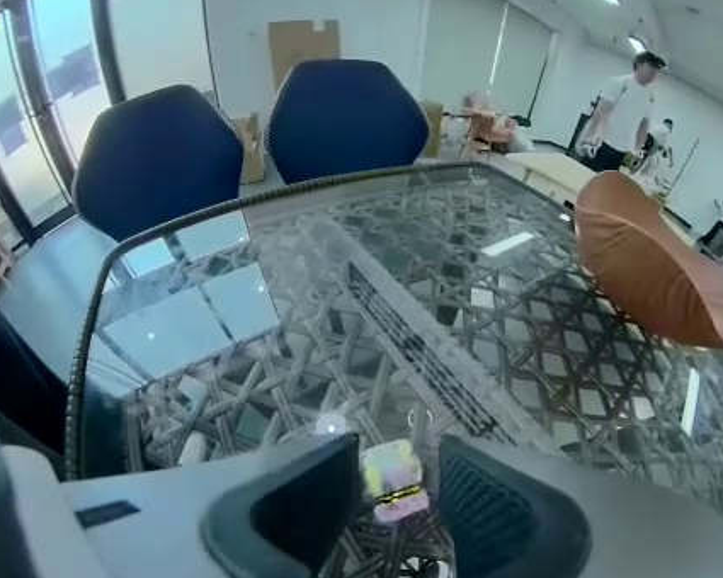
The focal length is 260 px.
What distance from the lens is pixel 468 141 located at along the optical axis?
3207mm

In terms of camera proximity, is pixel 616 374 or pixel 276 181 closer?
pixel 616 374

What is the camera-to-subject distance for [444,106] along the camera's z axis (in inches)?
129.12

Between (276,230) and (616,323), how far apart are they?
1.244 ft

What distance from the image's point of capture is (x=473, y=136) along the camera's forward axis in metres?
3.19

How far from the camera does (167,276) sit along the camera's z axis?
23.4cm

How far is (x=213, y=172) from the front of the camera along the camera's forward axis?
61.7 centimetres

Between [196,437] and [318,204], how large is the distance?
0.28 metres

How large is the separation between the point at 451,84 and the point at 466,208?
4091 mm

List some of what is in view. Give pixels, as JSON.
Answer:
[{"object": "small wrapped sweet", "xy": [393, 481]}]

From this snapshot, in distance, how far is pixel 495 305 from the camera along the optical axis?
8.17 inches

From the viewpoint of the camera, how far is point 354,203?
12.94 inches

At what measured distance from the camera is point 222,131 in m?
0.57

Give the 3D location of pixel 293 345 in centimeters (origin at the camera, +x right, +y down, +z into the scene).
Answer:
(-4.9, 4.0, 18.1)

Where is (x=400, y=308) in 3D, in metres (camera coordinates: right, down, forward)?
(0.032, 0.016, 0.207)

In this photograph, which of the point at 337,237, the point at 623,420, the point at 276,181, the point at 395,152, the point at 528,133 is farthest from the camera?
the point at 528,133

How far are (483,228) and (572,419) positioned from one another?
238 millimetres

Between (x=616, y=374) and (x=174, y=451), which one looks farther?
(x=616, y=374)
